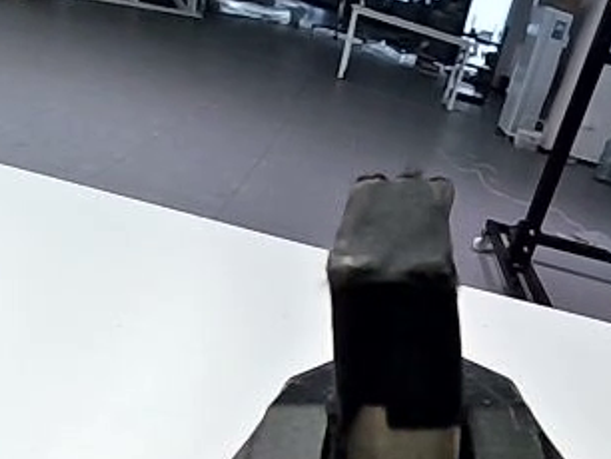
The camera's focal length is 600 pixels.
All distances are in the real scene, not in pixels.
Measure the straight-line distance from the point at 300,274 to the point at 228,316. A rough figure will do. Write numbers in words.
eight centimetres
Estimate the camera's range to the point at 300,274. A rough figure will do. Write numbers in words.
forty-two centimetres
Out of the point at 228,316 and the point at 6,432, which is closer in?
the point at 6,432
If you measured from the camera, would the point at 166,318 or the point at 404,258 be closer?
the point at 404,258
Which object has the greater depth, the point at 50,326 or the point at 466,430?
the point at 50,326
